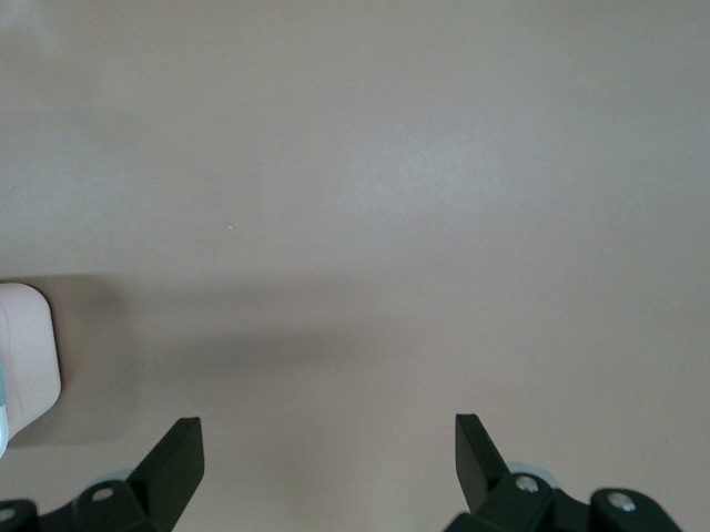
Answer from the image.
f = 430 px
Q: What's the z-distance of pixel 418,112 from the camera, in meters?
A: 0.581 meters.
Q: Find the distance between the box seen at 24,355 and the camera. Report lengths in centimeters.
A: 55.0 centimeters.
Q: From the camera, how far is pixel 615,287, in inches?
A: 23.7 inches.
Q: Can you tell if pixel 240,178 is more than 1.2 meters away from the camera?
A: No.
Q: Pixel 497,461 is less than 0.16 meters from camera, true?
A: Yes.
